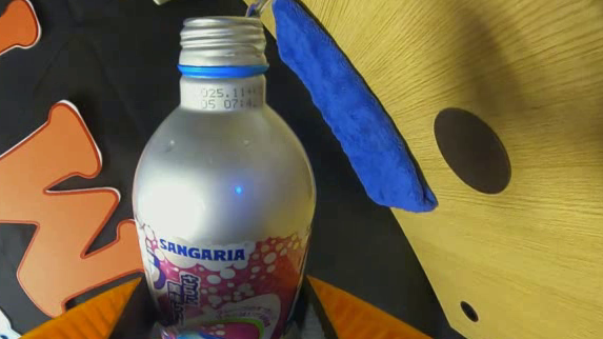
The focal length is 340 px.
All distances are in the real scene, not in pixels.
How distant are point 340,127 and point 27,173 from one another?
0.586m

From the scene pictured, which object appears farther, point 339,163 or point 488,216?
point 339,163

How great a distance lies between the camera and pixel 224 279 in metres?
0.097

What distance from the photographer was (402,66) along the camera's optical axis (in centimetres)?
33.9

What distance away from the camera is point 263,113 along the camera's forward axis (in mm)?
103

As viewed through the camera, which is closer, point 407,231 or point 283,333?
point 283,333

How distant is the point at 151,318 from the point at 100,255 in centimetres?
49.6

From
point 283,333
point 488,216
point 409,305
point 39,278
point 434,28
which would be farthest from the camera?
point 409,305

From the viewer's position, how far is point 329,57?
1.443 feet

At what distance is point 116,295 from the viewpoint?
0.379 feet

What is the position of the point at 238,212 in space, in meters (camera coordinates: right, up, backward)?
(-0.017, -0.013, -0.091)

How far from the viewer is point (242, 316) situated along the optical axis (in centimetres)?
10.7

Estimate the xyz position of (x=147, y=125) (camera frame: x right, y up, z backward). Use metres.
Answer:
(-0.271, 0.088, -0.547)

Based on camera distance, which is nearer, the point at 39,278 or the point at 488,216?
the point at 488,216

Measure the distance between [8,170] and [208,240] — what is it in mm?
664

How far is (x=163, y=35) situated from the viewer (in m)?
0.540

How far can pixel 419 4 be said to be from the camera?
9.77 inches

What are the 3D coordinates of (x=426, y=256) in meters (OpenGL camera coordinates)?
(0.245, -0.184, -0.592)

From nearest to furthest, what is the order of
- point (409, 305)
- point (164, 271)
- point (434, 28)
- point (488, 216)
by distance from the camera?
point (164, 271) < point (434, 28) < point (488, 216) < point (409, 305)

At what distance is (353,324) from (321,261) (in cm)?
50.4

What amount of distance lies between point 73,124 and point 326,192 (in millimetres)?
491

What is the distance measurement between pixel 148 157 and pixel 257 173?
3.5 centimetres

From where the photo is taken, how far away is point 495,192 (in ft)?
1.053
